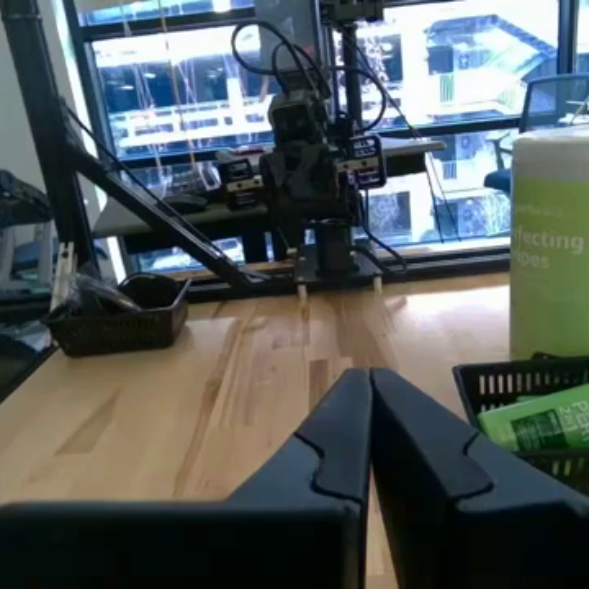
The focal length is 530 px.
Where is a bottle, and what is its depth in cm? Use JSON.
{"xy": [578, 418], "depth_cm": 31.5}
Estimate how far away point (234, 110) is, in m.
3.597
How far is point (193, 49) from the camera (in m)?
3.503
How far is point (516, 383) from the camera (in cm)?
39.6
